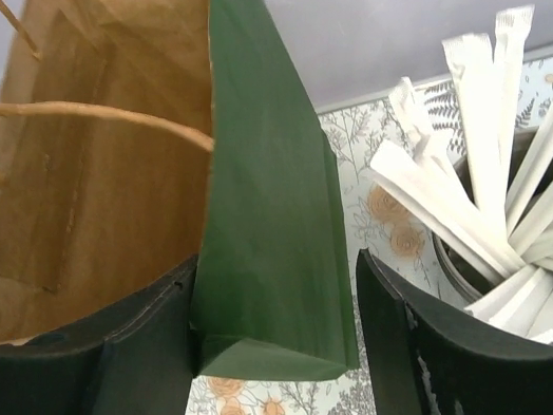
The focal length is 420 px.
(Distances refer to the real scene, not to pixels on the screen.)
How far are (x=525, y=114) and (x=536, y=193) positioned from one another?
0.566ft

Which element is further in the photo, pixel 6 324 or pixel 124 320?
pixel 6 324

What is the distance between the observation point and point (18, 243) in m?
0.211

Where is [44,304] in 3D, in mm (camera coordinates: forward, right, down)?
(218, -121, 51)

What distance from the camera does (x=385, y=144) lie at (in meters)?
0.173

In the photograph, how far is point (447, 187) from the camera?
0.640 ft

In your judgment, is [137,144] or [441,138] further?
[137,144]

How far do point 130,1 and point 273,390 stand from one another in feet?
1.043

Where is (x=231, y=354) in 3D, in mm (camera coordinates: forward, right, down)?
(142, -15, 50)

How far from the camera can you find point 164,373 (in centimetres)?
9.5

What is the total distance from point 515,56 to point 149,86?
0.238 meters

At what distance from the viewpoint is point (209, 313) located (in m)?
0.126

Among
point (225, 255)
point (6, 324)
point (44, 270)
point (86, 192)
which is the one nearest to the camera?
point (225, 255)

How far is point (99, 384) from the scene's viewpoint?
0.063 metres

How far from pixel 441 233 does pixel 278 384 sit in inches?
8.81

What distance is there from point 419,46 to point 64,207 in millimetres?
371

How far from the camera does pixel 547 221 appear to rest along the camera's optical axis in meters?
0.225

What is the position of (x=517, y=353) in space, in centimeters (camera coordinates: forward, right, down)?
(6.3, 3.8, 2.3)

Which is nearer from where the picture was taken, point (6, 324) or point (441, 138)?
point (441, 138)

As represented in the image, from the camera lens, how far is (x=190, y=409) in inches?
14.99

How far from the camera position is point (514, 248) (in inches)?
9.57

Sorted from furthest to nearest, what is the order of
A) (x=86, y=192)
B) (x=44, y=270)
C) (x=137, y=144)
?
1. (x=137, y=144)
2. (x=86, y=192)
3. (x=44, y=270)
